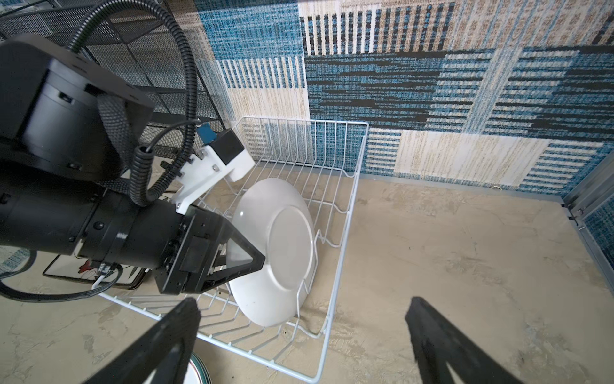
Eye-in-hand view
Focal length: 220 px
The round white plate at [271, 218] lies ahead of the gripper tips, along the gripper axis, by 178 mm.
To bring the tool in line with the round white plate at [271, 218], nudge it left.
